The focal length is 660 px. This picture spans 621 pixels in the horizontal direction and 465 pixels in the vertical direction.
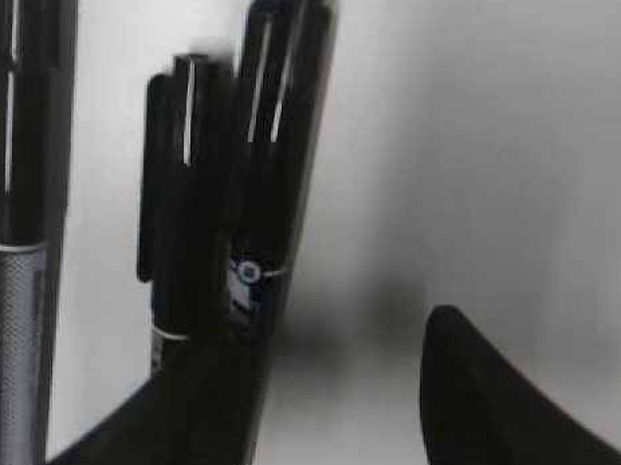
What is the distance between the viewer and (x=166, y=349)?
0.112 metres

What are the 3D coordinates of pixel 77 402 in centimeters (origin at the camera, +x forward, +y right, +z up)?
(12.3, -4.2, -3.1)

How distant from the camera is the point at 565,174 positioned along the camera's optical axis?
10.1 cm

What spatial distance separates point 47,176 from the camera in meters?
0.107

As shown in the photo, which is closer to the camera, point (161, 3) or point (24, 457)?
point (161, 3)

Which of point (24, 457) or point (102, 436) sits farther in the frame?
point (24, 457)

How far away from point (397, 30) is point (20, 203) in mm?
62

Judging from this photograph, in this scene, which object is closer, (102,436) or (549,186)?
(102,436)

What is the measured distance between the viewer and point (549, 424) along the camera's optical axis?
81mm

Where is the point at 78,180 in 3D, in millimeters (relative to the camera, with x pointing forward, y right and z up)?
(107, -37, 8)

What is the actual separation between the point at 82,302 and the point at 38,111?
0.034 m

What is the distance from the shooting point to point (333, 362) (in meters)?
0.117

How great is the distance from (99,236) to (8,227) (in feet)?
0.044

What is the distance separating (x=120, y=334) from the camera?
117 millimetres

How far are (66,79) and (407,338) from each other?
0.069m

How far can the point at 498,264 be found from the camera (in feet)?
0.354

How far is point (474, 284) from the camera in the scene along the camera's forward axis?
0.109 metres

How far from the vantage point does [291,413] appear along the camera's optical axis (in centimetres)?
12.2

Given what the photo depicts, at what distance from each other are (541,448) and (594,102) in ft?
0.171

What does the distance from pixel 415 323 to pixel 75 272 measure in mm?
58

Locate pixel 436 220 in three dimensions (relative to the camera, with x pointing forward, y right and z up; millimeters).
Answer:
(105, 20, 2)
